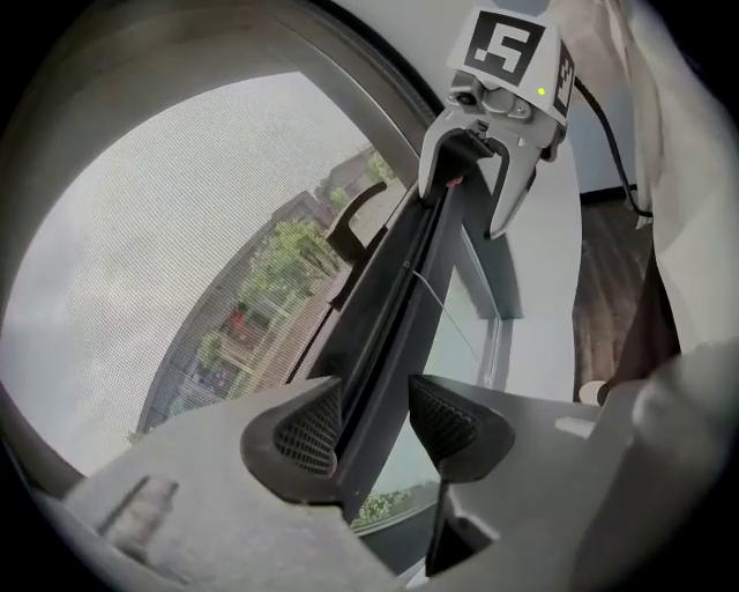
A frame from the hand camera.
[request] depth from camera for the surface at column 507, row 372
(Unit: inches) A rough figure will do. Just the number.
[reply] 24
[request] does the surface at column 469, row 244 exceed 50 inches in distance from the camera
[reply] No
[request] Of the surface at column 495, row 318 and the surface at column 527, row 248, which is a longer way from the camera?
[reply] surface at column 495, row 318
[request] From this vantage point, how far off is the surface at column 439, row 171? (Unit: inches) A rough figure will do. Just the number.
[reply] 6
